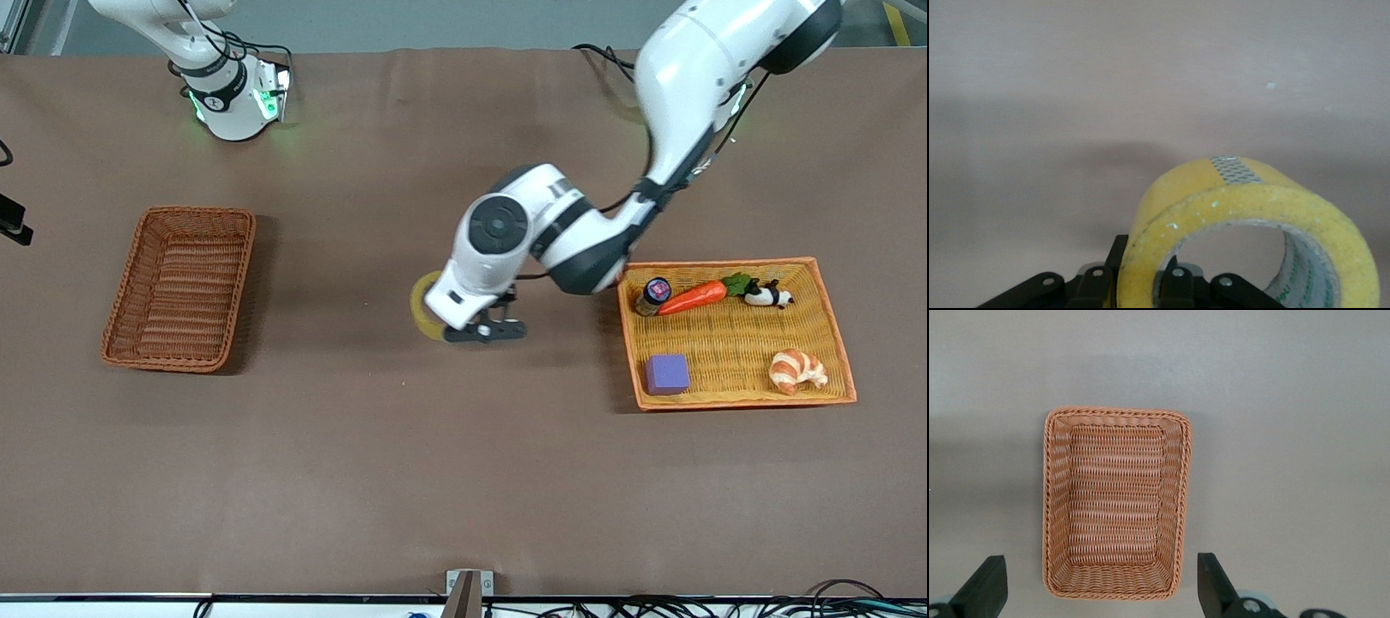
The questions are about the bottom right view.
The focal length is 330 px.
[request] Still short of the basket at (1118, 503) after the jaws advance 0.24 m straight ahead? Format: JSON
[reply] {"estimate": true}
